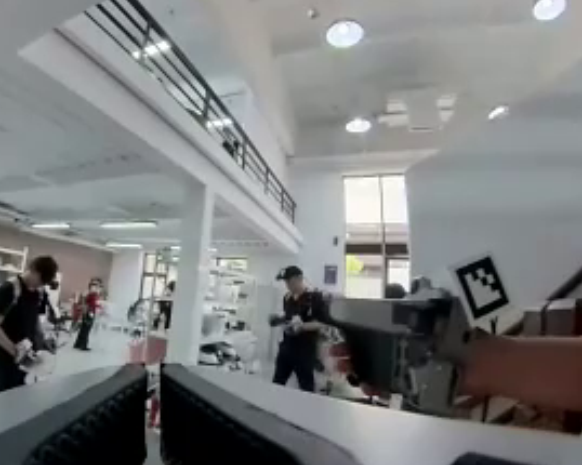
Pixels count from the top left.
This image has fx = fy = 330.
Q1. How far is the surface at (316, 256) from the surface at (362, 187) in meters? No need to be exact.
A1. 2.0

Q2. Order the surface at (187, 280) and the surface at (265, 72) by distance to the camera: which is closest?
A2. surface at (187, 280)

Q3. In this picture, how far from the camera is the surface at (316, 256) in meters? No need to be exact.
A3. 7.9

